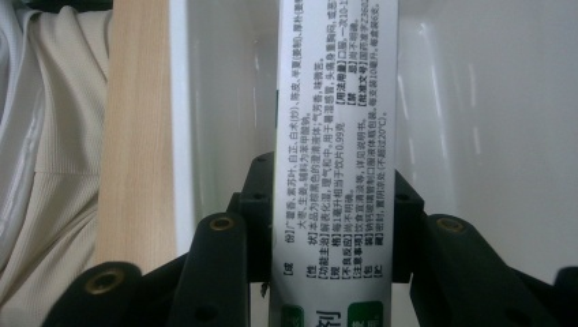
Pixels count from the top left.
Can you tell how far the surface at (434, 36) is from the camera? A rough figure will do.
250 mm.
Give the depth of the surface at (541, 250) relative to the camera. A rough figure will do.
Close to 226 mm.
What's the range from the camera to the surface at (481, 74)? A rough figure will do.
I'd say 244 mm.
